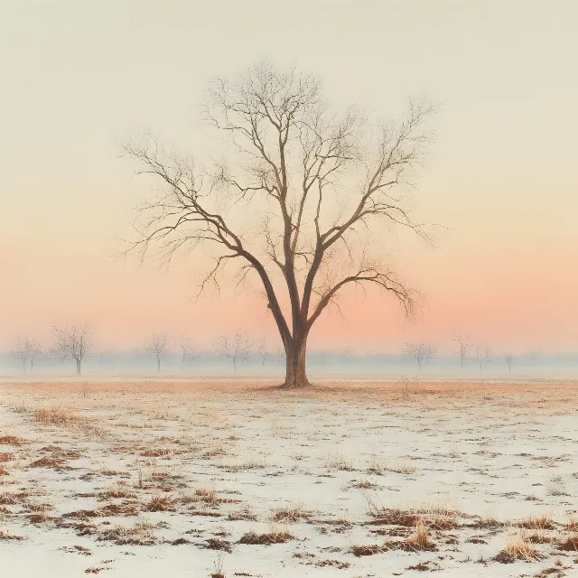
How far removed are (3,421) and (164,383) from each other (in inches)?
1319

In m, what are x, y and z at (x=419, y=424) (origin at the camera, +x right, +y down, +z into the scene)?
(3.57, 3.72, 18.09)

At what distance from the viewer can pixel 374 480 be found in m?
10.3

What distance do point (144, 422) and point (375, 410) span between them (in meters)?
8.21

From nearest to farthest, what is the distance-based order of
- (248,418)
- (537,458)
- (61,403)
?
(537,458), (248,418), (61,403)

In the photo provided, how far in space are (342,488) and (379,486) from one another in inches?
23.3

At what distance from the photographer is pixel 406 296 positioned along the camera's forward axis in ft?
116

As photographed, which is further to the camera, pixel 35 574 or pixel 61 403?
pixel 61 403

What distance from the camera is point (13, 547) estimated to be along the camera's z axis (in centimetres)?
658

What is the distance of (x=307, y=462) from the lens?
11859mm

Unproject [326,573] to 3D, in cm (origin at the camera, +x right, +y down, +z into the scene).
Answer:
(34, 257, 598)

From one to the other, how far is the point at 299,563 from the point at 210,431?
34.1 ft

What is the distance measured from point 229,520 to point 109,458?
507 centimetres

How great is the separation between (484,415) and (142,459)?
1244 centimetres

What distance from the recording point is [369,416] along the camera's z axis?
66.9 ft

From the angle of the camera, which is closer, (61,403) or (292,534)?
(292,534)

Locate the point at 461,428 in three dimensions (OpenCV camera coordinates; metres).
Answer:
(4.50, 3.65, 17.33)

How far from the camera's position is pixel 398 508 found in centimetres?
827

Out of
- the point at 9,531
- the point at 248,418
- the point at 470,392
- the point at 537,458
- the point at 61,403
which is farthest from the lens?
the point at 470,392

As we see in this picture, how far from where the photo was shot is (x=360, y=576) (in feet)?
19.2

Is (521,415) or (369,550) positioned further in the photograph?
(521,415)

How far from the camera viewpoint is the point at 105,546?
6.62m

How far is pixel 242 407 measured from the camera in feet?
77.8
